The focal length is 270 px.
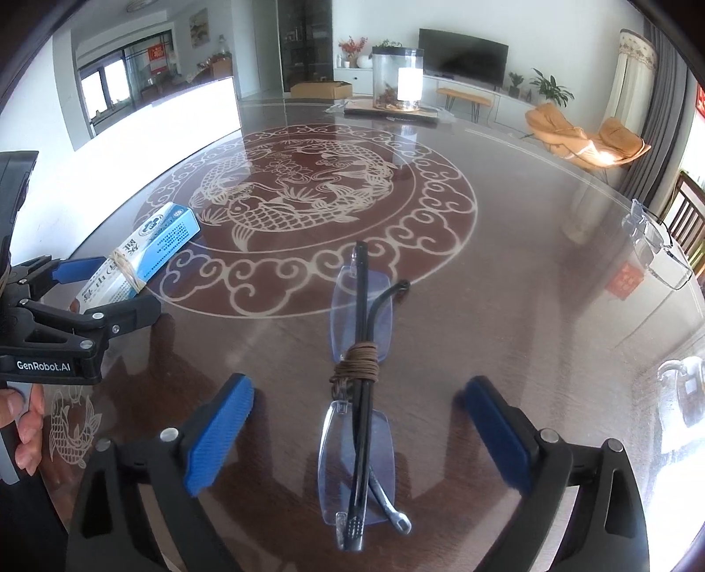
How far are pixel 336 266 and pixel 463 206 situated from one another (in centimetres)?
12.5

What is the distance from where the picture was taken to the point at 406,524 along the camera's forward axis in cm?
8.0

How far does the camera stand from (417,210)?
19.8 centimetres

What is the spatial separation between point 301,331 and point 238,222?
0.12m

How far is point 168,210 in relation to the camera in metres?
0.17

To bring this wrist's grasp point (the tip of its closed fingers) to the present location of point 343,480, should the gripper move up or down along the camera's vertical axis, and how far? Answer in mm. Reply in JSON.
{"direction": "down", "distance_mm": 36}

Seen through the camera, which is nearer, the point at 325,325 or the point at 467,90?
the point at 325,325

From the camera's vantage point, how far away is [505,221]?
195 mm

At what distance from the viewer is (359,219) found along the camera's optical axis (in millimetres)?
190

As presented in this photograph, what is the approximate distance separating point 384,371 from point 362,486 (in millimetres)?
58

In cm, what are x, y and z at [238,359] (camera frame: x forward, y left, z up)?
(12.5, 5.9, -2.9)

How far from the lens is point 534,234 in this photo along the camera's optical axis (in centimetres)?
18.8

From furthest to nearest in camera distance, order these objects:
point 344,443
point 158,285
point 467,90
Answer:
point 467,90 → point 158,285 → point 344,443

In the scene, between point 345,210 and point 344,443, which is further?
point 345,210

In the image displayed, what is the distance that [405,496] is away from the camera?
89 mm

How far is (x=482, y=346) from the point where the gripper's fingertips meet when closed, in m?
0.07

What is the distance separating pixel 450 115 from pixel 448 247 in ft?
1.21

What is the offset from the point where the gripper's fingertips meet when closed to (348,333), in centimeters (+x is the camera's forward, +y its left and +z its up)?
(0.6, 0.5, 2.1)

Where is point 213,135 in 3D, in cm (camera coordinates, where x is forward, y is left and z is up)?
(32.7, 22.7, 26.7)

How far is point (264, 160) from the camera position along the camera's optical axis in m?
0.26

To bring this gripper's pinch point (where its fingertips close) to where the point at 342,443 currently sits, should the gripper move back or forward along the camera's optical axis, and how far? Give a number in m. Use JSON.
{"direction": "back", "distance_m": 0.026}

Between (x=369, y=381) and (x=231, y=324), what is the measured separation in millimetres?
88

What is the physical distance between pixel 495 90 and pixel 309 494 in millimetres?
2980

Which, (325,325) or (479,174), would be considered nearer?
(325,325)

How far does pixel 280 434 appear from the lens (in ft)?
0.34

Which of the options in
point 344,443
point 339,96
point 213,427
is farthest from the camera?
point 339,96

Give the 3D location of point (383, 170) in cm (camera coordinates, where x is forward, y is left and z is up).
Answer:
(23.9, -2.6, 12.7)
